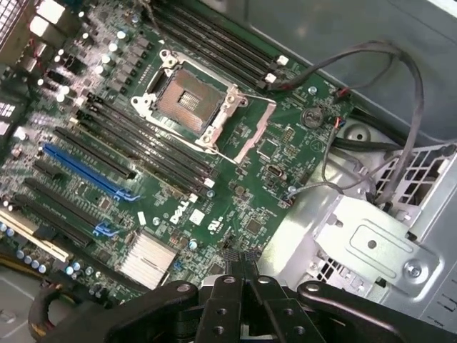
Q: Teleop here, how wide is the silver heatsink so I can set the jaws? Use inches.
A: around 1.6 inches
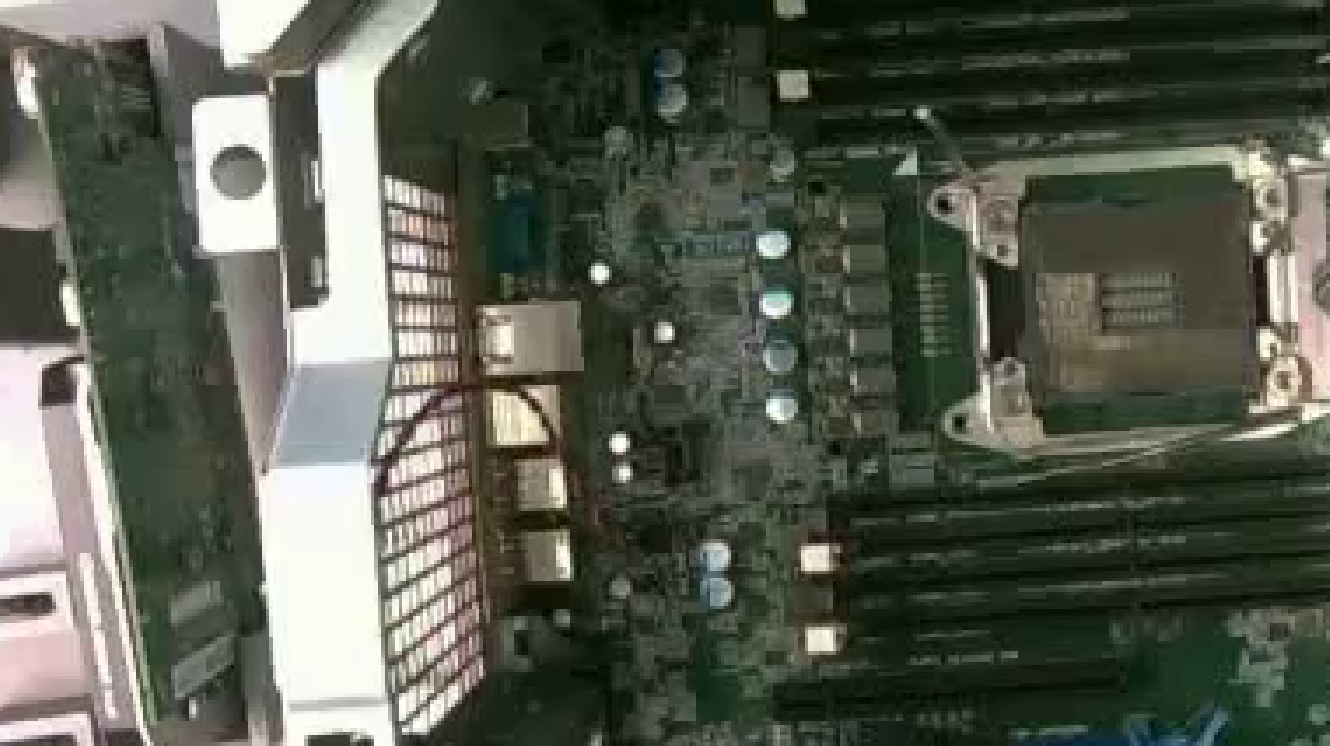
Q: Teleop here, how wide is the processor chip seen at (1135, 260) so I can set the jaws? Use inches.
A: around 2.3 inches
